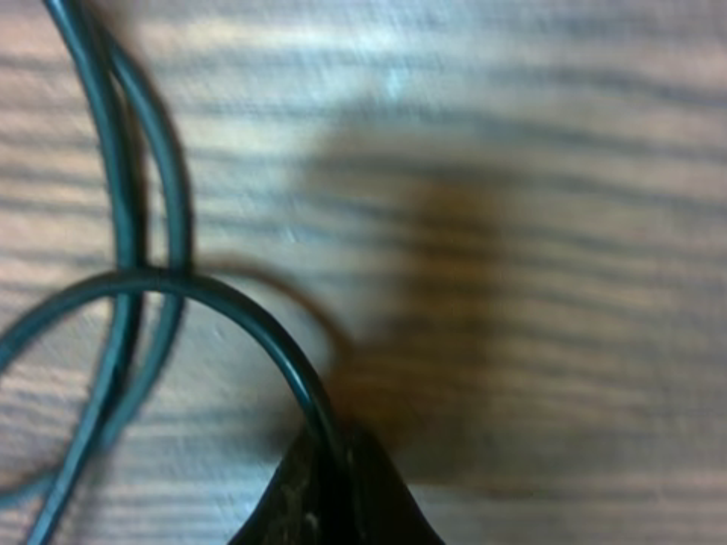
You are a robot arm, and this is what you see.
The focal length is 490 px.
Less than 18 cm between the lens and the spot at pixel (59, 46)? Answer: yes
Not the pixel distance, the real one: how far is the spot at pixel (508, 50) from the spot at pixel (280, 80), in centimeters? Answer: 4.0 cm
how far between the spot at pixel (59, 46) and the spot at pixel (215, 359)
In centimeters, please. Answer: 6.4 cm
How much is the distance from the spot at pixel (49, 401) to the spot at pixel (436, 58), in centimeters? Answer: 10.2 cm
